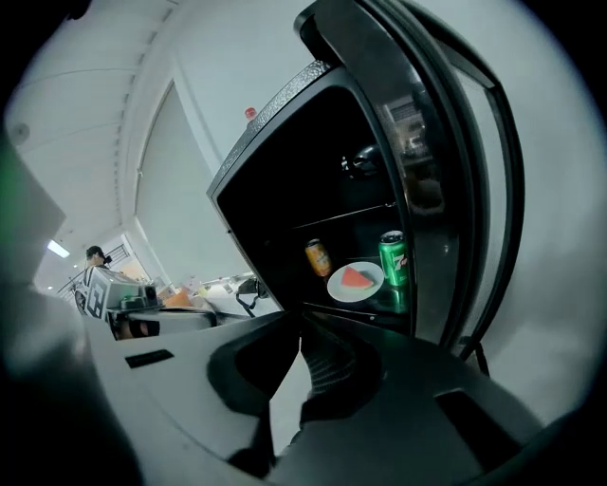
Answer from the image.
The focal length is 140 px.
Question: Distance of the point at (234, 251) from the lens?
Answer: about 1106 mm

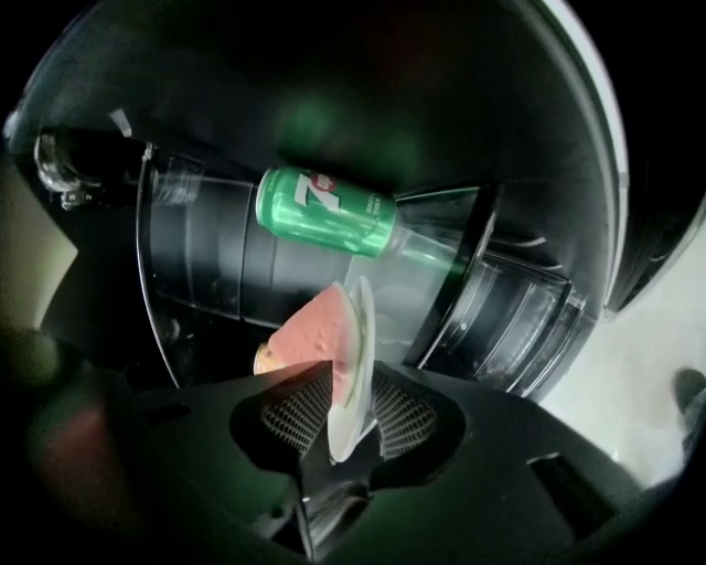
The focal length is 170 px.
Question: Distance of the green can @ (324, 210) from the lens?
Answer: about 110 mm

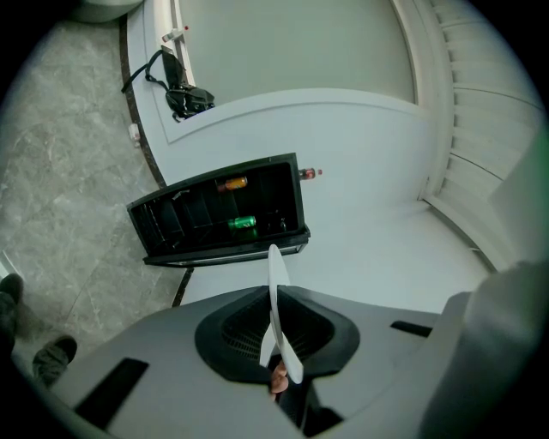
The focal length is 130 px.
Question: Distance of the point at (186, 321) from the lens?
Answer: about 40 mm

